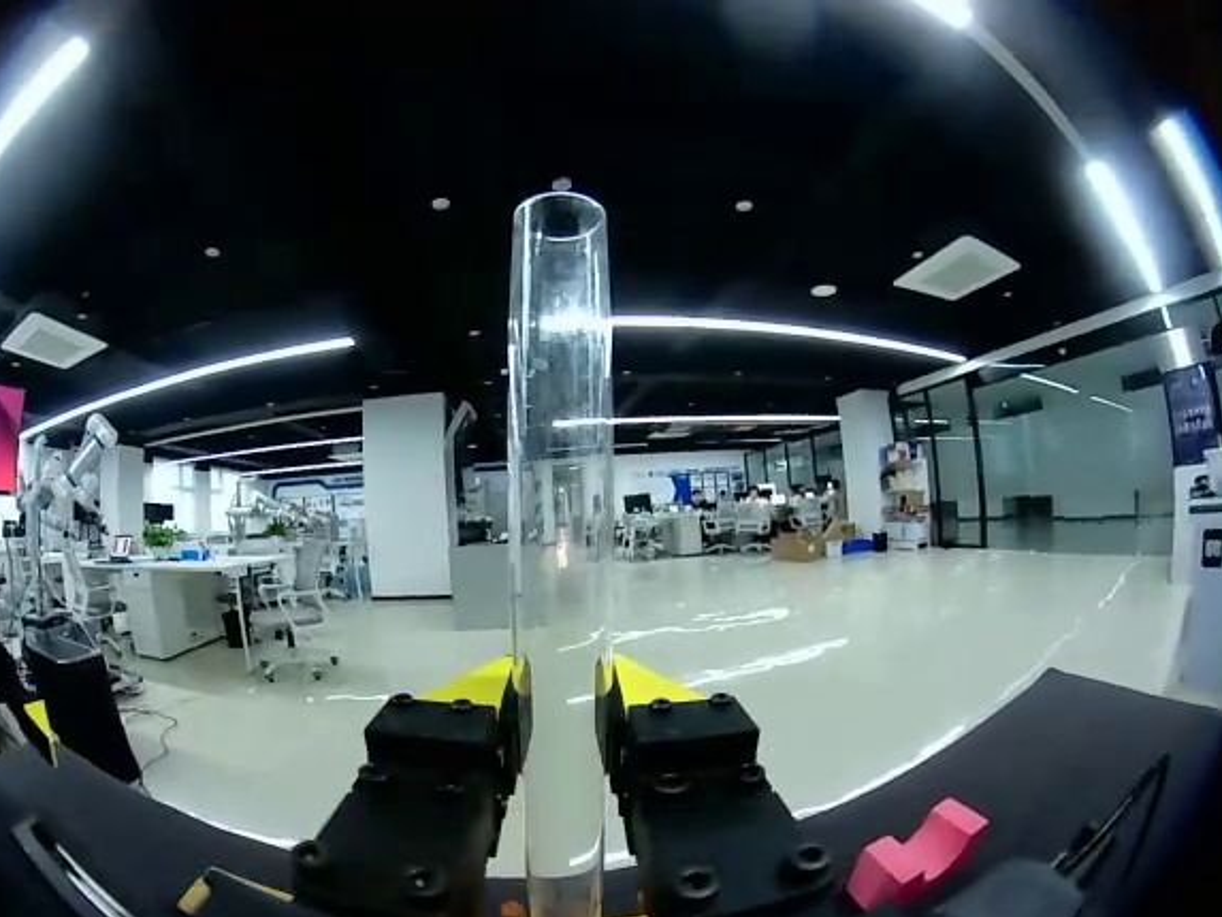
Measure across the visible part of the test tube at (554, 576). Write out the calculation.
Actual span ≈ 2.0 cm
Opposite edges: (512, 576), (608, 576)
Span in the image = 608 - 512 = 96 px
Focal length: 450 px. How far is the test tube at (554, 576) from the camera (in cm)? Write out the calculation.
Distance = focal length * actual span / span in the image = 450 * 2.0 / 96 = 9.4 cm
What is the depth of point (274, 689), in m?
2.08
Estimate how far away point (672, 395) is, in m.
5.30
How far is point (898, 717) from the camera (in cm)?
155.0
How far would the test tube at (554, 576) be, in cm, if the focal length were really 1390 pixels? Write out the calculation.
Distance = focal length * actual span / span in the image = 1390 * 2.0 / 96 = 29.0 cm
